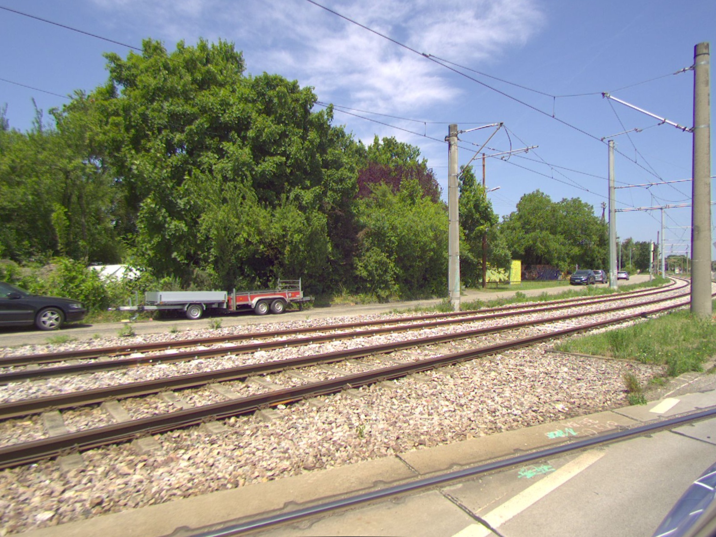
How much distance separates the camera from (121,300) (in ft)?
51.9

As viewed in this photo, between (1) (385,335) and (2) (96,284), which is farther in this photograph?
(2) (96,284)

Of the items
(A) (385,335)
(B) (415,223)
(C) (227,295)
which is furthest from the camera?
(B) (415,223)

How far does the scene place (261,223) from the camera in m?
16.3

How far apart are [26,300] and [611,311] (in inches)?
769

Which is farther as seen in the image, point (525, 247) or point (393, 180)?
point (525, 247)

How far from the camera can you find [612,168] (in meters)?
33.4

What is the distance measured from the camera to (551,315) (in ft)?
51.9

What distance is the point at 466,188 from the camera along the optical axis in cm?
3516

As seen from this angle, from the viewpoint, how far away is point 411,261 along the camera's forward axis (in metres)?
25.7

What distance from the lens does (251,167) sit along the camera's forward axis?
742 inches

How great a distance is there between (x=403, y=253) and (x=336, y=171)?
6436 mm

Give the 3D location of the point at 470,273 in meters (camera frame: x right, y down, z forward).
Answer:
(8.49, 0.37, 33.54)

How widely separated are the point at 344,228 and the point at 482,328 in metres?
11.7

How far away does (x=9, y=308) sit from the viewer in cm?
1156

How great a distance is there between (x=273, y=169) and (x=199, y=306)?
6.93m

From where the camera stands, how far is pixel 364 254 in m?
23.2

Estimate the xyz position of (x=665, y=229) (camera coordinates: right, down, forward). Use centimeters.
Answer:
(4417, -538, 6437)

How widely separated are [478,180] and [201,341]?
27002 mm

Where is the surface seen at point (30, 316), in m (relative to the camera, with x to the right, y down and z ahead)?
(-8.81, 1.24, 11.84)

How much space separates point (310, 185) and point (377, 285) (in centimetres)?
654

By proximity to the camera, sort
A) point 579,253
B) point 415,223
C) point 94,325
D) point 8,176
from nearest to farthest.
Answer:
point 94,325 < point 8,176 < point 415,223 < point 579,253
